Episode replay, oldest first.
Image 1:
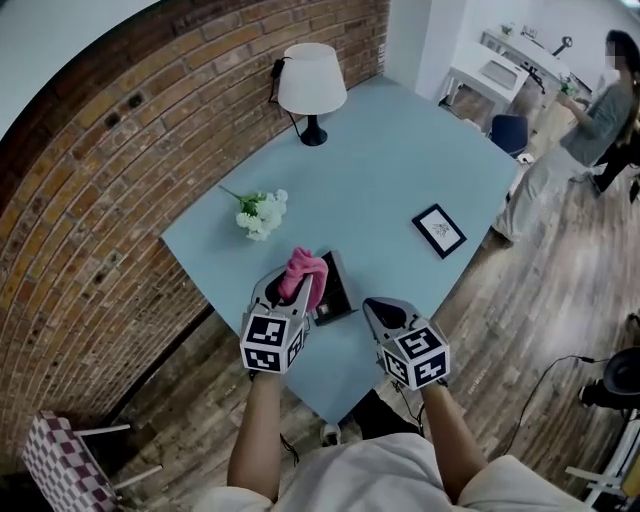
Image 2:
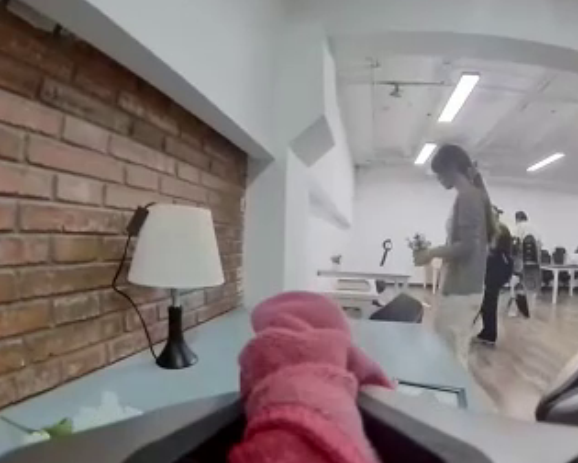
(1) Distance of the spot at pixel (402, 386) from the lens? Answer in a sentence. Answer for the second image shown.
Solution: The spot at pixel (402, 386) appears at a camera distance of 0.48 m.
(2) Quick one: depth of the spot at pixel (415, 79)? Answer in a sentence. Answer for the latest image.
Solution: Along the camera's viewing axis, the spot at pixel (415, 79) is 2.89 m out.
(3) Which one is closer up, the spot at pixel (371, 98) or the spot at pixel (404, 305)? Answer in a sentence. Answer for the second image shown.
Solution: Between the spot at pixel (371, 98) and the spot at pixel (404, 305), the one that comes first in depth is the spot at pixel (404, 305).
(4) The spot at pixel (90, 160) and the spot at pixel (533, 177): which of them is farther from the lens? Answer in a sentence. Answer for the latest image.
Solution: Comparing the spot at pixel (533, 177) and the spot at pixel (90, 160), the more distant object is the spot at pixel (533, 177).
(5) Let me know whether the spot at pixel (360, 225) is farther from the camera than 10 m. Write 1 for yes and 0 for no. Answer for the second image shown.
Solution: 0
